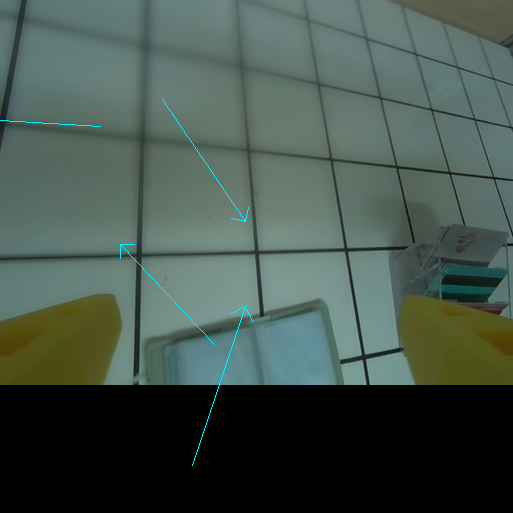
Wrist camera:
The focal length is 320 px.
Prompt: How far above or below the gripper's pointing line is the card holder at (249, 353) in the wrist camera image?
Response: 150 millimetres down.

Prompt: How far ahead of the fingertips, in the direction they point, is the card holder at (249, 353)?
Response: Roughly 98 millimetres.

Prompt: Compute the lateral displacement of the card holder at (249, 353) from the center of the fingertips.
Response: 7 millimetres to the left.

